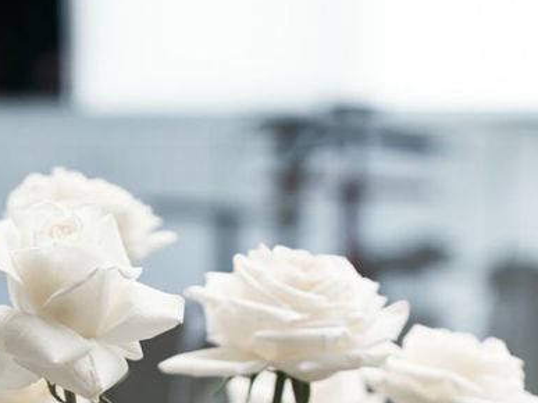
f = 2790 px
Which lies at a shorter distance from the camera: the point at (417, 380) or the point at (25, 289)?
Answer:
the point at (25, 289)
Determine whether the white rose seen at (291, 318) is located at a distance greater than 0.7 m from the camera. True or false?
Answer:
true
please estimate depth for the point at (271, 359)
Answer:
1.33 m
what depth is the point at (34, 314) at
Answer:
1.23 m
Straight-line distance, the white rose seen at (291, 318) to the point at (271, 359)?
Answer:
0.03 m
